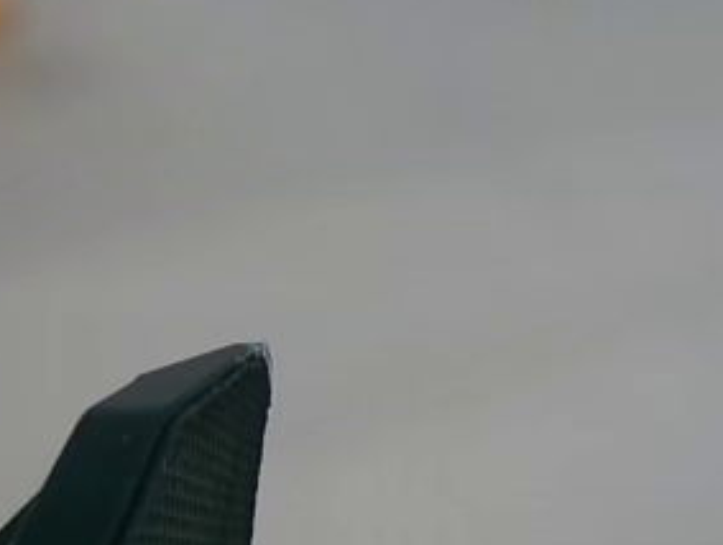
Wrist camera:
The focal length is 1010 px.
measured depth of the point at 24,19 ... 355 millimetres.
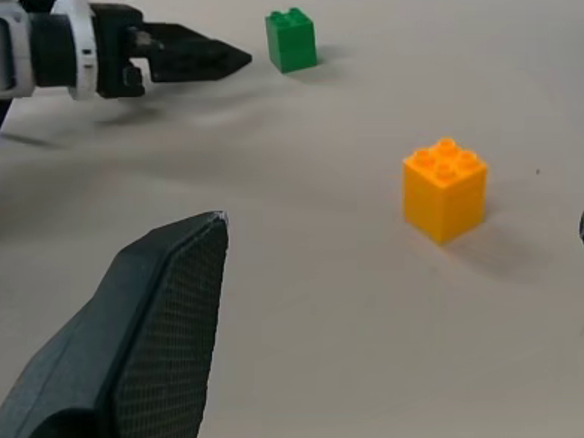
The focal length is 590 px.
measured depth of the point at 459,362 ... 241 millimetres.
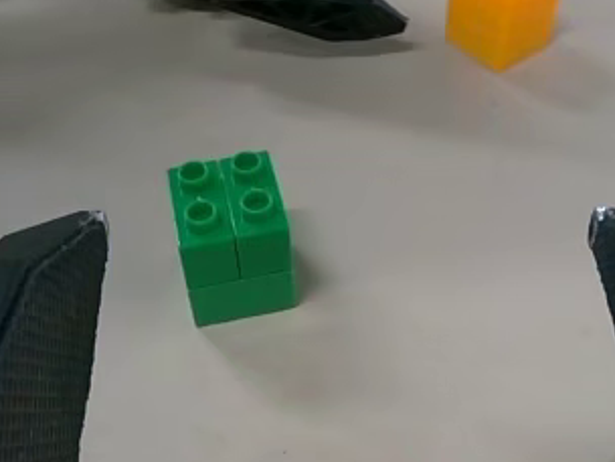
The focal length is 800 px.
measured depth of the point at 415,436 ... 215 millimetres.
